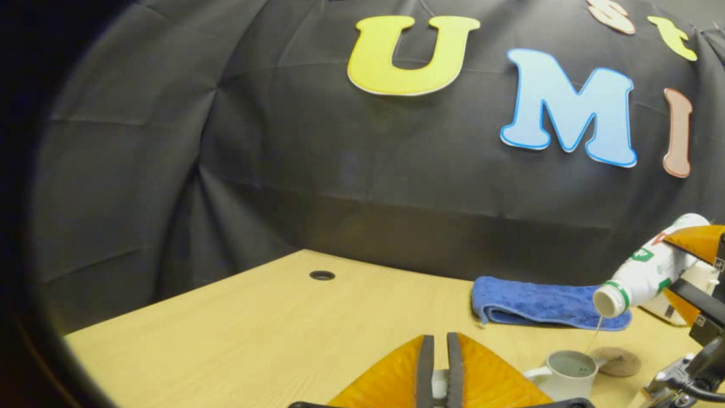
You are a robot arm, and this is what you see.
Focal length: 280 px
how much farther is the spot at [300, 254] compared to the spot at [299, 328]
Reply in plain English. The spot at [300, 254] is more remote from the camera than the spot at [299, 328] by 38.3cm.
How far from the camera would you say the wooden table seen at [255, 340] is? Reply in plain English. The z-distance from the camera to the wooden table seen at [255, 340] is 31.7cm.
Straight-line distance, the spot at [323, 79] to the folded blue towel seen at [542, 303]? Reply in plain English. As the crow flies, the spot at [323, 79] to the folded blue towel seen at [542, 303] is 81.2cm.
Please tell me the depth of the spot at [600, 234] as seen from the camera. Reply in plain English. Along the camera's viewing axis, the spot at [600, 234] is 51.1cm out.
Measure the straight-line distance from the wooden table seen at [255, 340] to the spot at [280, 278]. Reply in plain English. Measured in 3D, the distance from the wooden table seen at [255, 340] to the spot at [280, 278] is 24.4cm.
